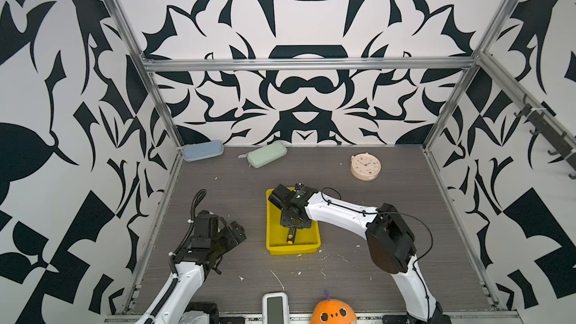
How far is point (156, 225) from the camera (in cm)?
103.7
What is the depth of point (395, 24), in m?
0.86
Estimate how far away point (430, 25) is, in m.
0.86
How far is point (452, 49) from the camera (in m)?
0.93
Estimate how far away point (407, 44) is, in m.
0.92
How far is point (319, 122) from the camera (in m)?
1.18
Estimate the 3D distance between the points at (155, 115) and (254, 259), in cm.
72.4
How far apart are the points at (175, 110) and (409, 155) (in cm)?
107.3
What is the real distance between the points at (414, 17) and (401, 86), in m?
0.26
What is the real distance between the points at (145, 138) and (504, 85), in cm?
124.2
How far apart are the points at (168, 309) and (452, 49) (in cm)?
114.4
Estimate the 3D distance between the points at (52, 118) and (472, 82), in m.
1.32
